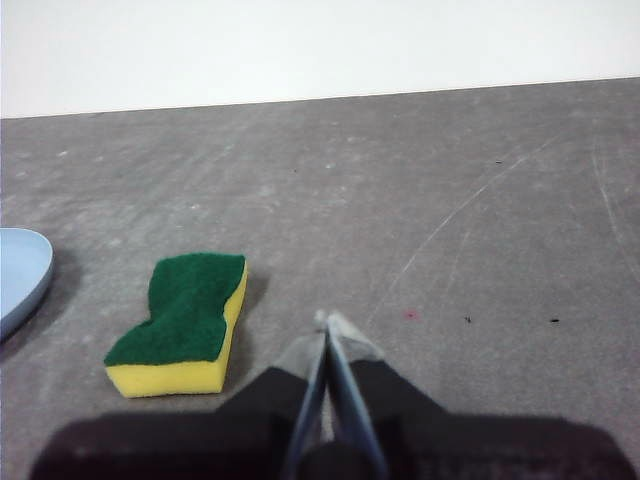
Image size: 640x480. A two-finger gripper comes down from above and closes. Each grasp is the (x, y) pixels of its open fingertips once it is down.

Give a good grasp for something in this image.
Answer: [[143, 318], [251, 307]]

